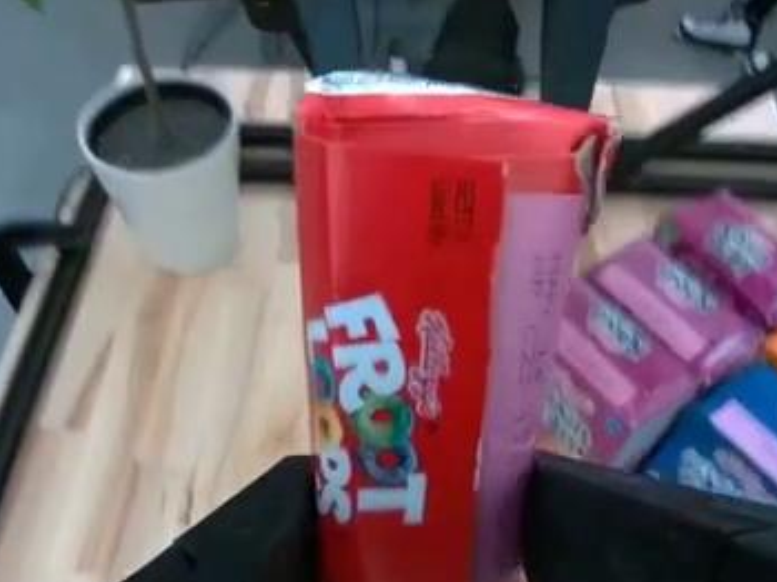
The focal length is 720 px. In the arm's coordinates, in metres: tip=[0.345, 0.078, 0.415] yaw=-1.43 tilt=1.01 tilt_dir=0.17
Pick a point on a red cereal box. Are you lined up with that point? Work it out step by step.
Red cereal box: pixel (445, 169)
Spot straight below the gripper: (412, 490)
Error right in the picture: about 0.004 m
Error up in the picture: about 0.011 m
Picture right, in the arm's axes = (cos(yaw), sin(yaw)) = (cos(-1.43), sin(-1.43)) = (0.140, -0.990)
Picture up, in the arm's axes = (-sin(yaw), cos(yaw)) = (0.990, 0.140)
Move = error right * picture right + error up * picture up = 0.004 * (0.140, -0.990) + 0.011 * (0.990, 0.140) = (0.011, -0.002) m
Goal = tip + move = (0.345, 0.078) + (0.011, -0.002) = (0.356, 0.076) m
Distance to move = sqrt(0.011^2 + (-0.002)^2) = 0.011 m
Lined up (within 0.02 m)? 0.011 < 0.02, so yes
